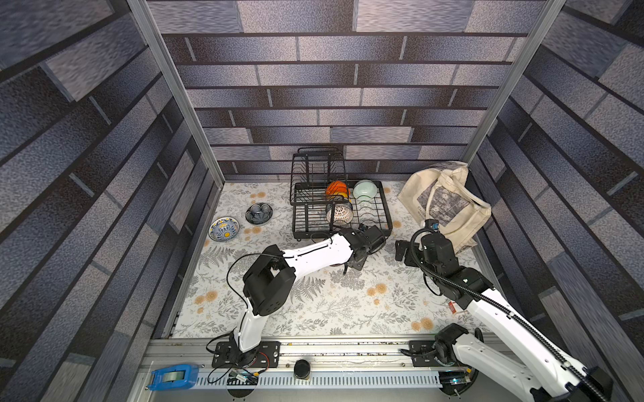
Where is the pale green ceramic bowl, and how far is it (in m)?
(366, 189), 1.154 m
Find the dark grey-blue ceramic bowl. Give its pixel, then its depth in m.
(260, 213), 1.085 m
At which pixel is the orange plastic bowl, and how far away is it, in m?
(333, 187), 1.142 m
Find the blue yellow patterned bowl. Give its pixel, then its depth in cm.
(226, 228), 104.6 cm
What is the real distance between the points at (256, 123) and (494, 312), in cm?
100.3
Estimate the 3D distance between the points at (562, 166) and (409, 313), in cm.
63.5
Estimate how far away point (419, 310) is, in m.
0.842
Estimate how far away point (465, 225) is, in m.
0.942
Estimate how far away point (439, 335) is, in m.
0.677
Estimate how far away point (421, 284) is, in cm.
90.1
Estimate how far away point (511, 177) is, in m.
0.891
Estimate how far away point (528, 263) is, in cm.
81.3
